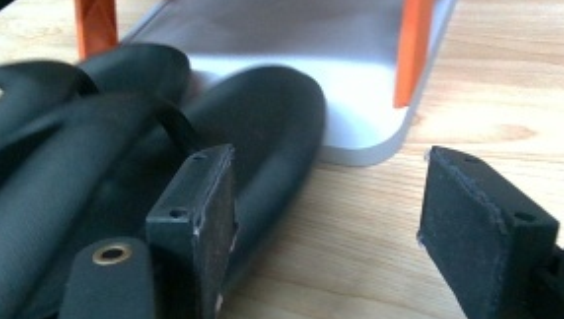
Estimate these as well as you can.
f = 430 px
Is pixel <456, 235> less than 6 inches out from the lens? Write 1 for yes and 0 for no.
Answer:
1
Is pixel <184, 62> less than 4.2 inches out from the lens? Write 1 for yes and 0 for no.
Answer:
0
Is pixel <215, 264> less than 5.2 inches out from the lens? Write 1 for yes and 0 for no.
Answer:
1
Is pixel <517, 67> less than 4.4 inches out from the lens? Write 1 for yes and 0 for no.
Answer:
0
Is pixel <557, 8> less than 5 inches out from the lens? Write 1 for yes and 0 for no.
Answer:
0
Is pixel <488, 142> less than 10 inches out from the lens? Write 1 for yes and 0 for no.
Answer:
1
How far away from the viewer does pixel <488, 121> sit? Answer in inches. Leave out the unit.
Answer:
7.9
